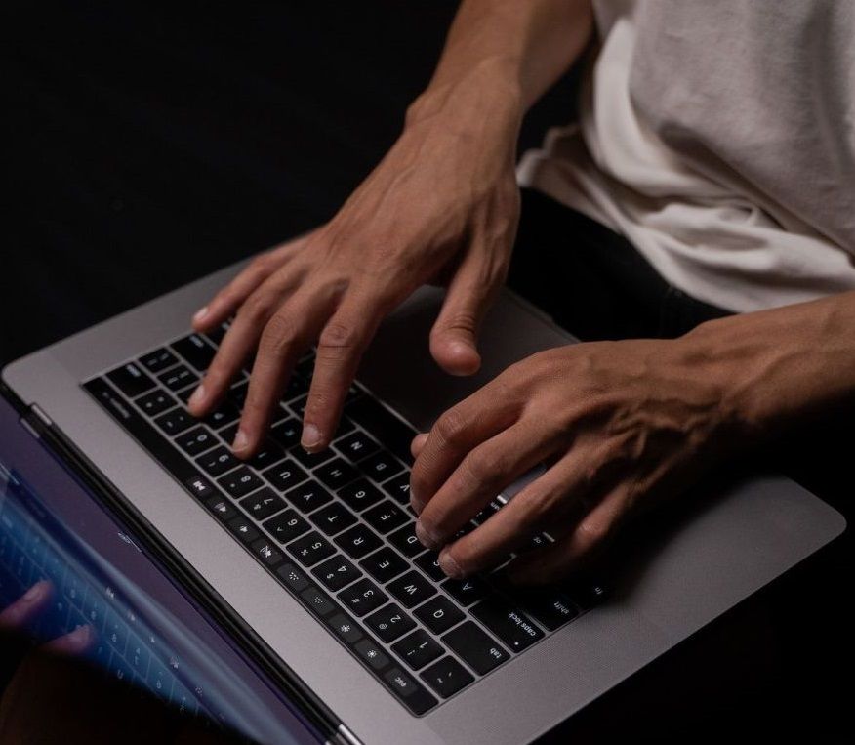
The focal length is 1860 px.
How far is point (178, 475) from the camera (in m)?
0.915
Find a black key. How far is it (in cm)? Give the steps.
Pixel: (507, 623)
Endpoints: (478, 603), (534, 641)
Size in pixels = sqrt((534 - 478)^2 + (641 - 603)^2) = 68 px
True size: about 3.0 cm
Distance = focal length * true size / size in pixels = 1860 * 3.0 / 68 = 82.1 cm
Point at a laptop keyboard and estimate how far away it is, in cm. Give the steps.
Pixel: (337, 526)
Endpoints: (126, 362), (508, 659)
Size in pixels = sqrt((508 - 126)^2 + (659 - 362)^2) = 484 px
True size: about 23.0 cm
Distance = focal length * true size / size in pixels = 1860 * 23.0 / 484 = 88.4 cm
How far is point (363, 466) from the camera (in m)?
0.919
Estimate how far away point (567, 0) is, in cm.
108.7
